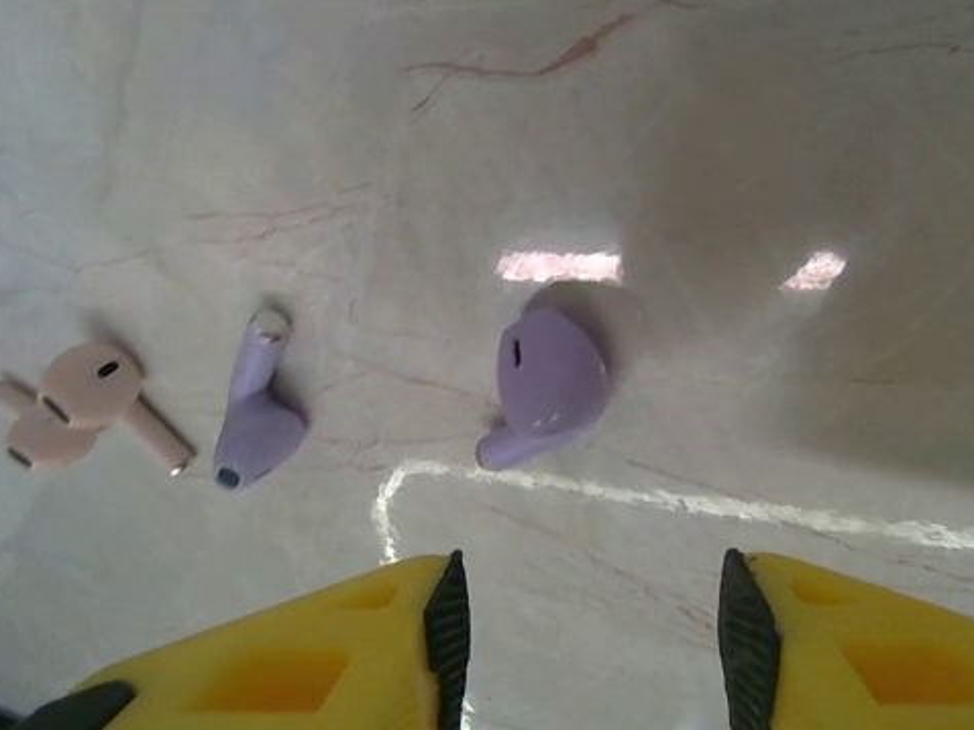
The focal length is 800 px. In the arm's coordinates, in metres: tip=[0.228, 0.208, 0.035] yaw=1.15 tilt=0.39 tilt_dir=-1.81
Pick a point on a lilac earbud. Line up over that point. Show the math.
Lilac earbud: pixel (555, 390)
Where the gripper would land: (658, 453)
Error right in the image ≈ -0.012 m
Error up in the image ≈ 0.013 m
Image right, in the arm's axes = (cos(yaw), sin(yaw)) = (cos(1.15), sin(1.15)) = (0.408, 0.913)
Image up, in the arm's axes = (-sin(yaw), cos(yaw)) = (-0.913, 0.408)
Move = error right × image right + error up × image up = -0.012 × (0.408, 0.913) + 0.013 × (-0.913, 0.408) = (-0.017, -0.006) m
New position = tip + move = (0.228, 0.208) + (-0.017, -0.006) = (0.211, 0.202) m
Length of the move = √((-0.017)² + (-0.006)²) = 0.018 m
Lined up before moving (within 0.02 m)? 0.018 < 0.02, so yes
